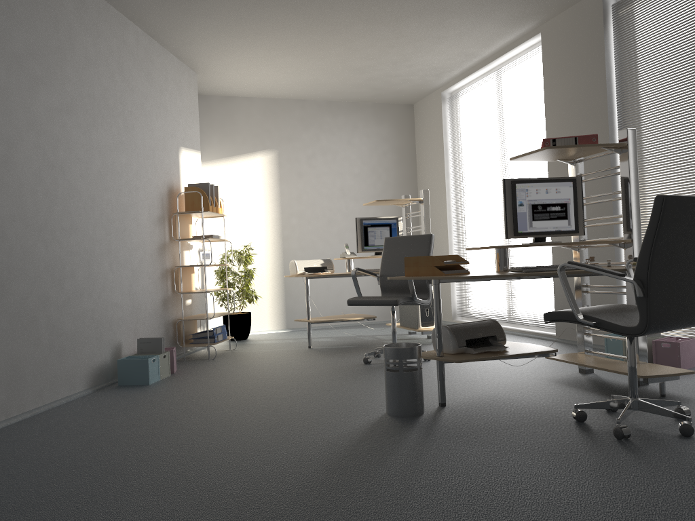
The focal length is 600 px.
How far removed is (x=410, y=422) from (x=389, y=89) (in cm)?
541

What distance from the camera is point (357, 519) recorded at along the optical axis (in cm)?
193

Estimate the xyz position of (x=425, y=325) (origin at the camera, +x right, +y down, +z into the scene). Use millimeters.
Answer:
(774, 646, 5998)

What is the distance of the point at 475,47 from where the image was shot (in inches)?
245

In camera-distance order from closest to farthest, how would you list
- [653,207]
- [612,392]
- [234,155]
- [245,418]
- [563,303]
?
[653,207], [245,418], [612,392], [563,303], [234,155]

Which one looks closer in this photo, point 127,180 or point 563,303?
point 127,180

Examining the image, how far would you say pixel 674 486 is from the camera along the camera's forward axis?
6.83 feet

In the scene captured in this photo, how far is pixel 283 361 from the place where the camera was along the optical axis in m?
5.26

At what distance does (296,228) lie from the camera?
25.5ft

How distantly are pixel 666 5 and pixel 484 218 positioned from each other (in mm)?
3091

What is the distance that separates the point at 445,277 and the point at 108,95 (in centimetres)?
316

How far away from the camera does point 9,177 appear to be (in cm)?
356

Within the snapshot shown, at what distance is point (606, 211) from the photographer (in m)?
5.00

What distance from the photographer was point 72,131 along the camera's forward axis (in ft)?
13.9

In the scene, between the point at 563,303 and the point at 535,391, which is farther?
the point at 563,303

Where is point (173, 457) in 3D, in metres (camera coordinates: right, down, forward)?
(-0.77, 0.88, 2.68)

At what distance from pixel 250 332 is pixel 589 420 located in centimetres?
517

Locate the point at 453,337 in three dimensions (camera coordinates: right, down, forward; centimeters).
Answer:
(60, 43, 340)

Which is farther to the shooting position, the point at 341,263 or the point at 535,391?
the point at 341,263

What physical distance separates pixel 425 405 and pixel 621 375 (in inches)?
58.4

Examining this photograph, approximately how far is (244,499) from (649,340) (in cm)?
331

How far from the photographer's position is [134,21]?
5.16 m

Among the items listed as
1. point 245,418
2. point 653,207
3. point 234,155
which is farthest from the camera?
point 234,155
